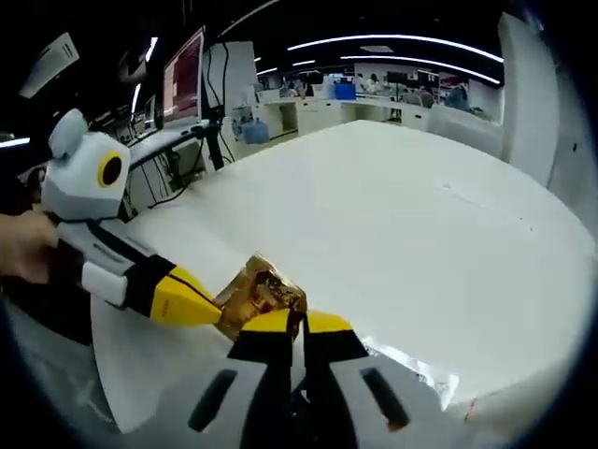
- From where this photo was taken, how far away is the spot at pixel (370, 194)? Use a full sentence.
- The distance between the lens and the spot at pixel (370, 194) is 0.29 m.
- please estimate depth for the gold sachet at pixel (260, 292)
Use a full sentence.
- The gold sachet at pixel (260, 292) has a depth from the camera of 0.12 m.
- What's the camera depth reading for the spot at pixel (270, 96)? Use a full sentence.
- The spot at pixel (270, 96) lies at roughly 3.03 m from the camera.
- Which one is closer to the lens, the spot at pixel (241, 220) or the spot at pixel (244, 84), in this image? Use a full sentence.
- Between the spot at pixel (241, 220) and the spot at pixel (244, 84), the lens is nearest to the spot at pixel (241, 220).
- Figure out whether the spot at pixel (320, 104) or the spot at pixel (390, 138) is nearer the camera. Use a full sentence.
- Between the spot at pixel (390, 138) and the spot at pixel (320, 104), the one closer to the camera is the spot at pixel (390, 138).
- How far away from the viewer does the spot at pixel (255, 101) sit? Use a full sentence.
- Looking through the camera, the spot at pixel (255, 101) is about 3.09 m away.
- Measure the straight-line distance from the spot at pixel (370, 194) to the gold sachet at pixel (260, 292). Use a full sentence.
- From the spot at pixel (370, 194) to the gold sachet at pixel (260, 292) it is 0.24 m.
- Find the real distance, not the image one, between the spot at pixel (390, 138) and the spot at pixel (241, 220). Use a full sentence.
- The distance from the spot at pixel (390, 138) to the spot at pixel (241, 220) is 0.56 m.
